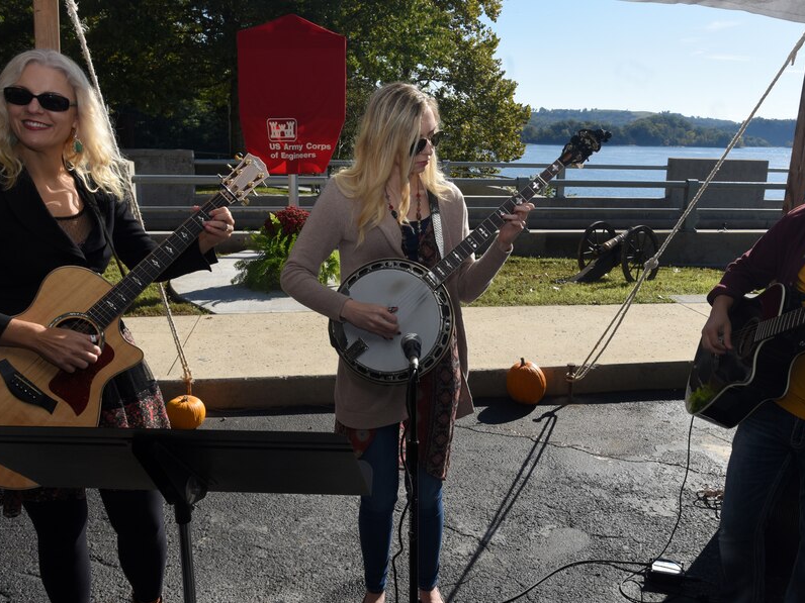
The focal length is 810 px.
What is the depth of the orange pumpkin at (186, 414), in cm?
532.4
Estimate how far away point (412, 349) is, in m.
2.893
